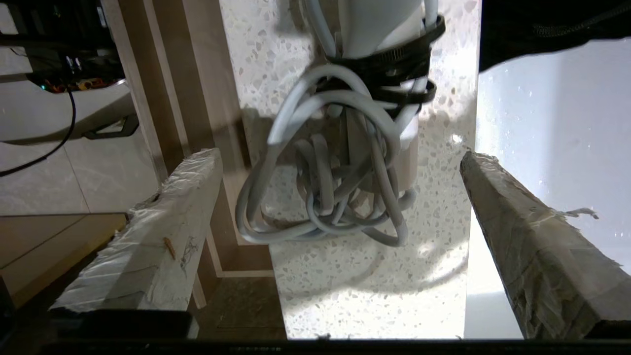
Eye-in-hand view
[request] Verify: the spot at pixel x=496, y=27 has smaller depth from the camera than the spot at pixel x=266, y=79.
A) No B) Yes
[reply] A
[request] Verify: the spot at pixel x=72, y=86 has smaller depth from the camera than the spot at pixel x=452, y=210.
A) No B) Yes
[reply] A
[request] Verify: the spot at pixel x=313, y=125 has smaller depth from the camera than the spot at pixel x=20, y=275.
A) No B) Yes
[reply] B
